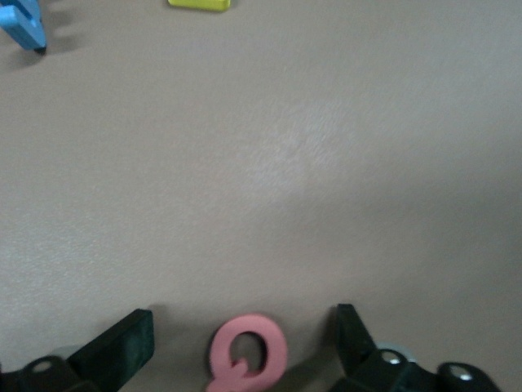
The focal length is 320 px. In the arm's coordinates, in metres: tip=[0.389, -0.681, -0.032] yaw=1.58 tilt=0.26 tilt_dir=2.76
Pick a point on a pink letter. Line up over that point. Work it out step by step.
Pink letter: pixel (247, 353)
Where the gripper would land: (243, 319)
Error right in the image ≈ 0.001 m
Error up in the image ≈ -0.010 m
Image right, in the arm's axes = (cos(yaw), sin(yaw)) = (cos(1.58), sin(1.58)) = (-0.009, 1.000)
Image up, in the arm's axes = (-sin(yaw), cos(yaw)) = (-1.000, -0.009)
Move = error right × image right + error up × image up = 0.001 × (-0.009, 1.000) + (-0.010) × (-1.000, -0.009) = (0.010, 0.001) m
Target = tip + move = (0.389, -0.681) + (0.010, 0.001) = (0.399, -0.680) m
Length of the move = √(0.010² + 0.001²) = 0.010 m
Lined up to begin with (within 0.02 m)? 0.010 < 0.02, so yes
